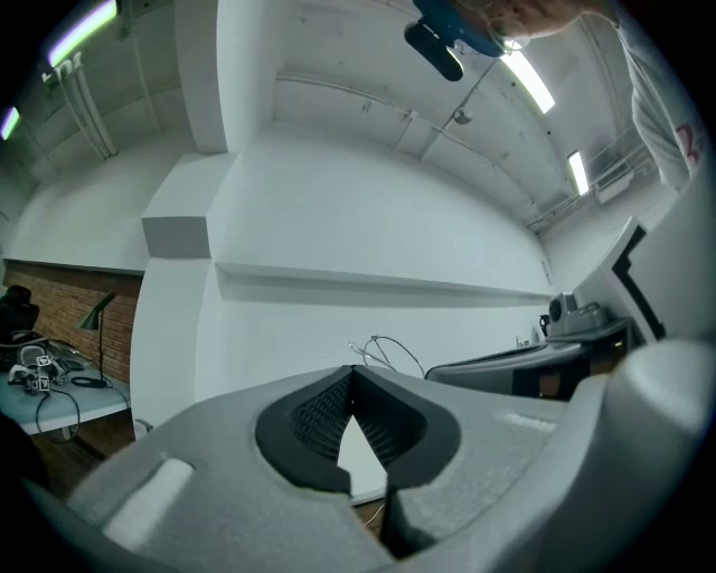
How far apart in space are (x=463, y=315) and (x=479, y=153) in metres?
2.014

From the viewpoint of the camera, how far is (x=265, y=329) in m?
0.805

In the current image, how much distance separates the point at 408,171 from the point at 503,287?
1510mm

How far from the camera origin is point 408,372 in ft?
3.156

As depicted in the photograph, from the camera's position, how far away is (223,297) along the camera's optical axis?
0.770 metres

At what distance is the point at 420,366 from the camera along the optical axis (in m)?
0.994

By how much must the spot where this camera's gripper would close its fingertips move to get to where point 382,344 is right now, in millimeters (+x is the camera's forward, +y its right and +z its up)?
(862, 138, -300)

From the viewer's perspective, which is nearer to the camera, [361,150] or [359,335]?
[359,335]

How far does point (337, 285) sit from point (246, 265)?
50.9 cm

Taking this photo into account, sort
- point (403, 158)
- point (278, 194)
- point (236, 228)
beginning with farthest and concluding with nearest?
point (403, 158)
point (278, 194)
point (236, 228)

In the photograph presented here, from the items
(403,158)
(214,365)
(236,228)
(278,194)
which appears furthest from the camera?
(403,158)

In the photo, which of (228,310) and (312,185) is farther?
(312,185)

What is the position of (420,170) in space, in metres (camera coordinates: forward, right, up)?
(1.576, 0.683, 1.253)

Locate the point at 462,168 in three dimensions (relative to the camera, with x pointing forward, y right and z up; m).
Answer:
(1.767, 1.397, 1.556)

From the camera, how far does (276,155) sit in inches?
40.48

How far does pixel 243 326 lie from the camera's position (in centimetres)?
77.2

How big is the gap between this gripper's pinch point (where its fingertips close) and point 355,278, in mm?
867

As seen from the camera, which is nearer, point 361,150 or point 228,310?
point 228,310

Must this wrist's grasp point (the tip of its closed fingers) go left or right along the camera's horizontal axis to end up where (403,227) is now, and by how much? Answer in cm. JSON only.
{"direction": "right", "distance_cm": 31.7}

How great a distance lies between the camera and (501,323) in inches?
55.37

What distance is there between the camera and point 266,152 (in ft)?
3.305

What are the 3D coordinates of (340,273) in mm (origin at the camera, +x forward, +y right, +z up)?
(893, -90, 62)

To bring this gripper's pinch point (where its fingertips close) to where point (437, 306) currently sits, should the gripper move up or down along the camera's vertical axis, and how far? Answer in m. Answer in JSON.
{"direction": "down", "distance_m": 0.105}

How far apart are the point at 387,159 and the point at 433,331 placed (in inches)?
64.53

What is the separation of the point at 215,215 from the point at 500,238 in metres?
2.732

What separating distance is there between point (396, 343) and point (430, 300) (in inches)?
16.96

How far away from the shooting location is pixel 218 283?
2.400 ft
